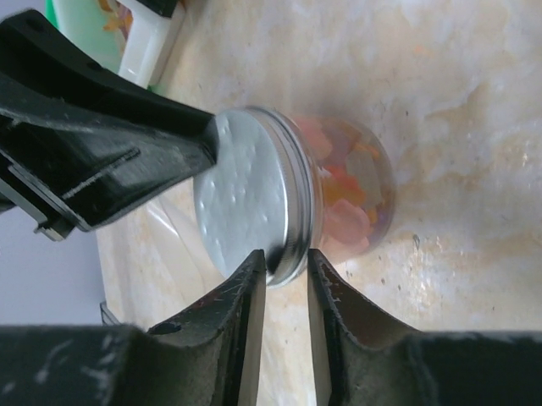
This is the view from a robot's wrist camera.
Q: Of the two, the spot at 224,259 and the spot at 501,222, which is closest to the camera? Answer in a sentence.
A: Between the spot at 224,259 and the spot at 501,222, the one closer to the camera is the spot at 501,222.
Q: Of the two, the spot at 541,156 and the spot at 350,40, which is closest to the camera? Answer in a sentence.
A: Between the spot at 541,156 and the spot at 350,40, the one closer to the camera is the spot at 541,156.
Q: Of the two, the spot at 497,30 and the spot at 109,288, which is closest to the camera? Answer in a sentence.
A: Between the spot at 497,30 and the spot at 109,288, the one closer to the camera is the spot at 497,30.
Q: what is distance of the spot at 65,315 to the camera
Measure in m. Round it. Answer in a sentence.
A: Relative to the camera, the spot at 65,315 sits at a depth of 0.85 m.
